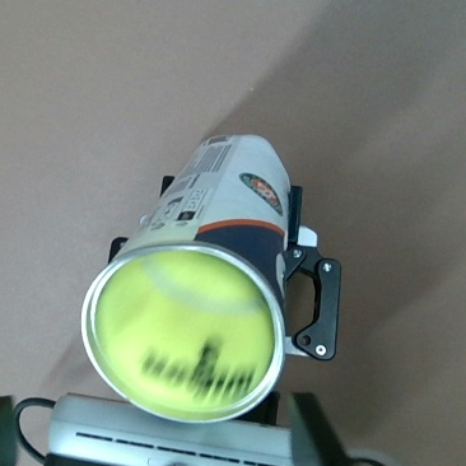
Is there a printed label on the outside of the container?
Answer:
Yes, the side of the container has a printed label with a barcode on it.
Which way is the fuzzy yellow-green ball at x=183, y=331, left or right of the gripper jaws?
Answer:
right
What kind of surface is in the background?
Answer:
The background is a plain, smooth brownish-beige surface with a shadow across it.
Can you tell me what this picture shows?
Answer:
It shows a cylindrical can with a bright yellow-green ball visible at its open-looking end, next to black mechanical linkages and a silver device, against a plain brownish surface.
